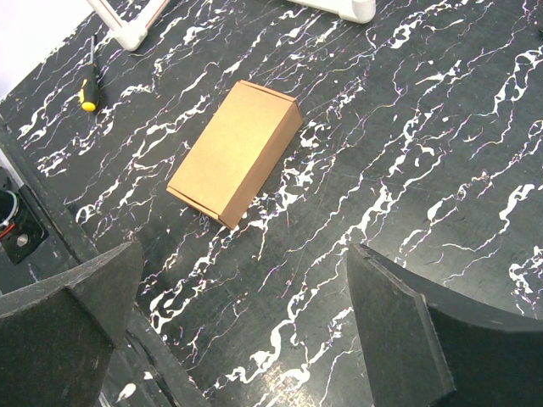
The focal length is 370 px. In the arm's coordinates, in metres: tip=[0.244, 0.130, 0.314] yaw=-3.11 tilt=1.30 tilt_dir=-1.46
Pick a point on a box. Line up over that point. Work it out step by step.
Box: at (251, 129)
Where the gripper would land: (327, 326)
Gap right in the image ≈ -0.068 m
Gap up in the image ≈ 0.239 m
Image right, in the arm's axes = (cos(yaw), sin(yaw)) = (cos(-3.11), sin(-3.11)) = (-1.000, -0.032)
Image up, in the arm's axes = (-sin(yaw), cos(yaw)) = (0.032, -1.000)
Move = gap right · image right + gap up · image up = -0.068 · (-1.000, -0.032) + 0.239 · (0.032, -1.000) = (0.076, -0.237) m
Target = tip + move = (0.244, 0.130) + (0.076, -0.237) = (0.320, -0.107) m
Distance to move = √(0.076² + (-0.237)²) = 0.249 m
Already lined up (within 0.02 m)? 0.249 ≥ 0.02, so no
